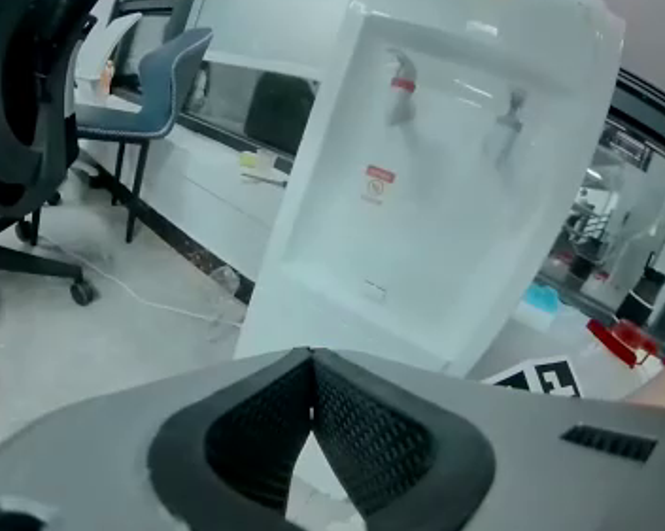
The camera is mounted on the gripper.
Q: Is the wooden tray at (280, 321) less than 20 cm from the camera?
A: I can't spot any wooden tray.
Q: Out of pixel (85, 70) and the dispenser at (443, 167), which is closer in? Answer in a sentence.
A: The dispenser at (443, 167) is nearer the lens.
